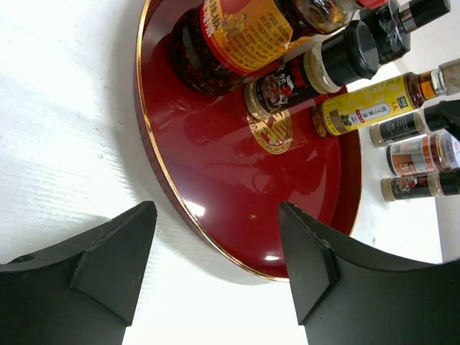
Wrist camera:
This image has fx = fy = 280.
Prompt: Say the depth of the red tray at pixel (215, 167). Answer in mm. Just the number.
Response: 224

